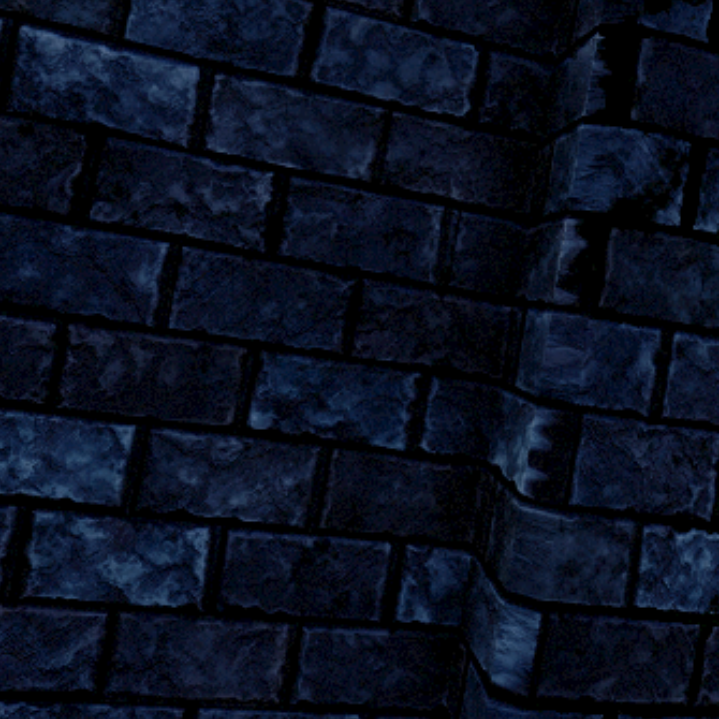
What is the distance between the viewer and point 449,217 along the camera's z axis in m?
1.50

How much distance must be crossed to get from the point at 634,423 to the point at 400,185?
703mm

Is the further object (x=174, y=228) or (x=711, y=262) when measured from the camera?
(x=174, y=228)

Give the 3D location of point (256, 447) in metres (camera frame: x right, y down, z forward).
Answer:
(-0.21, 0.18, 1.52)

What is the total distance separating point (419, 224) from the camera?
1501 millimetres

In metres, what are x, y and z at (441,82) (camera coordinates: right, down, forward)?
(0.18, -0.62, 1.47)

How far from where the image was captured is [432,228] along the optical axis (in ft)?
4.93

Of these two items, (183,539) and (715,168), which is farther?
(183,539)

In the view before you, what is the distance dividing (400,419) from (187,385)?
1.48 feet

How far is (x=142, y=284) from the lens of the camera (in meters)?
1.47

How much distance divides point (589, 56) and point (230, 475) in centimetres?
113

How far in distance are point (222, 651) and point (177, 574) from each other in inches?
7.5

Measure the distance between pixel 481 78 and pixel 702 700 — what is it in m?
1.38

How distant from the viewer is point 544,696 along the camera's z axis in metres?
1.32

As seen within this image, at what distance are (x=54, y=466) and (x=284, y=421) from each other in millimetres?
448

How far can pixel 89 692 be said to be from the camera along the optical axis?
154 centimetres

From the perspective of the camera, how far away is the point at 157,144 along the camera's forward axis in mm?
1439

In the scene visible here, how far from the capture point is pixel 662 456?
1.30 m

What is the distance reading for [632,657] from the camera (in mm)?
1331

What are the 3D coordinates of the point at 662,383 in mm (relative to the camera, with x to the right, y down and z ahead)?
(591, 45, 1282)
